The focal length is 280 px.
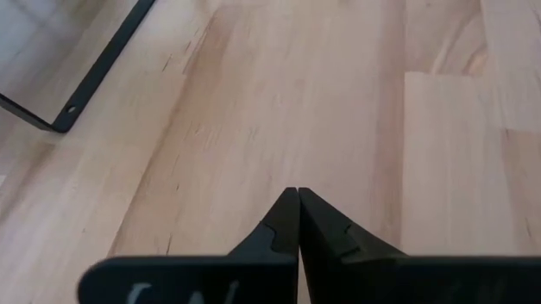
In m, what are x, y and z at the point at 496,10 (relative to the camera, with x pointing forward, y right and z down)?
(0.179, 0.147, -0.092)

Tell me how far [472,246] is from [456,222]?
0.011 m

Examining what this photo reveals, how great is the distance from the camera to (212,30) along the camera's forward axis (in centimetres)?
21.3

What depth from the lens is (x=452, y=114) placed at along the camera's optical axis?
0.149 meters

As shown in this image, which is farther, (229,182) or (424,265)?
(229,182)

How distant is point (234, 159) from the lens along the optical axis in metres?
0.158

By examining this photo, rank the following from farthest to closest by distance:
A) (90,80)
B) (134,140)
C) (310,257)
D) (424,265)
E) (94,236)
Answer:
(90,80), (134,140), (94,236), (310,257), (424,265)

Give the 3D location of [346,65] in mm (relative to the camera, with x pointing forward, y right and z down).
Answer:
(177, 48, -55)

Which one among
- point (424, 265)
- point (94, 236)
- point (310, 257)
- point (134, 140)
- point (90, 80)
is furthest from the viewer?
point (90, 80)

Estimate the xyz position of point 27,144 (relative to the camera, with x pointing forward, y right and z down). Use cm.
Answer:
(18.8, -16.4, -0.5)

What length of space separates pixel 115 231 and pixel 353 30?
0.192 metres

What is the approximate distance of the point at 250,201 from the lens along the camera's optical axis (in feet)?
0.475

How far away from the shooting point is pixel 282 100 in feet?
0.564

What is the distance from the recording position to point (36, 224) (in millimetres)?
158

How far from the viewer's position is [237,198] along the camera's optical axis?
0.147 metres

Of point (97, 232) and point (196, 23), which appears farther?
point (196, 23)

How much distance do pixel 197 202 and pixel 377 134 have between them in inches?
4.08

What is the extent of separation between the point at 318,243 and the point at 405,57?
0.150 meters

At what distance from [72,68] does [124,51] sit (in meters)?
0.044

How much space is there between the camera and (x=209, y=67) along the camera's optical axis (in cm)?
19.5

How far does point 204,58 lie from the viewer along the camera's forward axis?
0.656 feet

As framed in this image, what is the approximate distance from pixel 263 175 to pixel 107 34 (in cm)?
18.9

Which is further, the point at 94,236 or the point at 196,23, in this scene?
the point at 196,23
